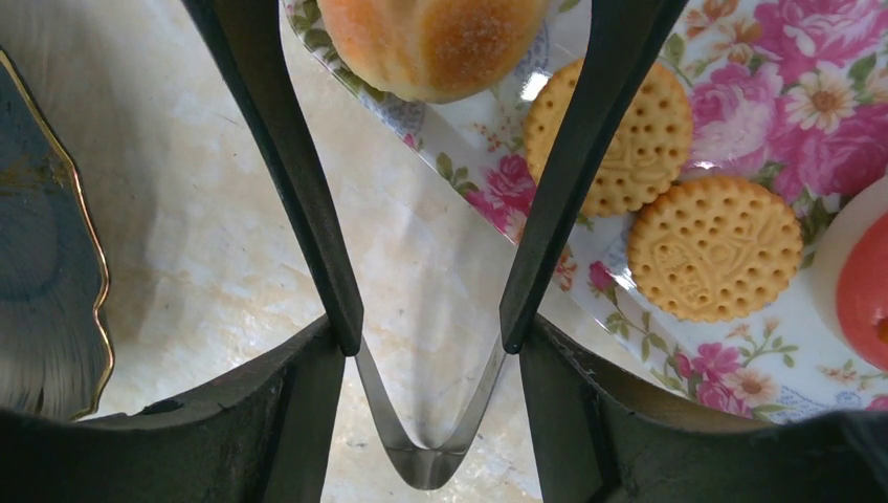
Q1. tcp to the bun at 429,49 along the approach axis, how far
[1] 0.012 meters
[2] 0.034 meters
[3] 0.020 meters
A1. [2] 0.034 meters

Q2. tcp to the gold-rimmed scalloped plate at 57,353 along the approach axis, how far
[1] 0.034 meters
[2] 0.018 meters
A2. [1] 0.034 meters

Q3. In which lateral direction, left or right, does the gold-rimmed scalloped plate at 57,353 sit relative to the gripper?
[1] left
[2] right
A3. [1] left

